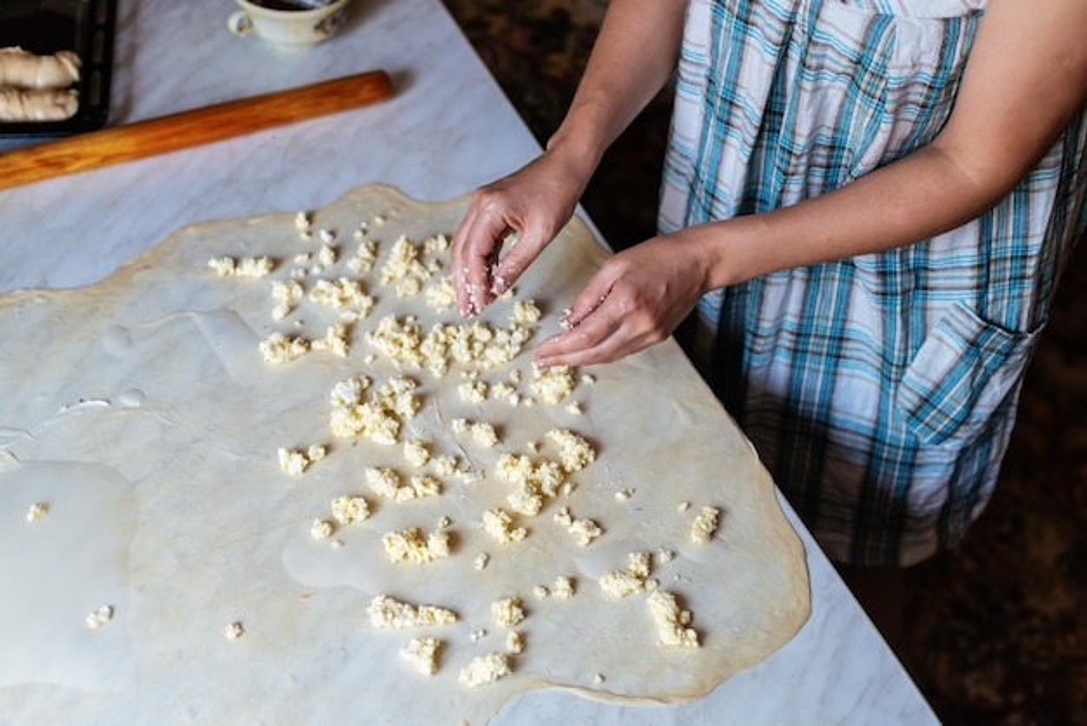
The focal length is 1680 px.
[request] I want to know how far the apron pocket at pixel [961, 376] is from the camera. In feet, please.
[reply] 5.0 ft
[request] What is the true 3D distance from the apron pocket at pixel [961, 376] to point [622, 402] (feet)?
[reply] 1.1 ft
[request] what depth is point [622, 402] at
In feet, please.
[reply] 4.7 ft
[request] So how far away from us is point [900, 178] in this picture (feet)?
[reply] 4.5 ft
[request] What's the distance from my viewpoint to point [68, 254] (feet)?
[reply] 5.0 ft
[request] I'd like the distance from the camera to point [851, 518]. In feet, please.
[reply] 5.5 ft
